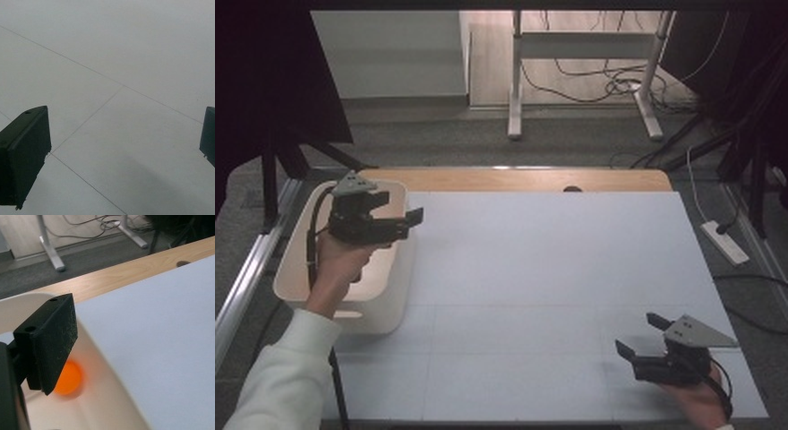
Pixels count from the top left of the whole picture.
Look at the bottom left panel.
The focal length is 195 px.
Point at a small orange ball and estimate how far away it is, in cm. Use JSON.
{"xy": [66, 378], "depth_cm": 25.1}
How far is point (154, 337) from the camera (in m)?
0.335
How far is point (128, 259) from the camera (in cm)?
170.8
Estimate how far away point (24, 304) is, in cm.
17.8
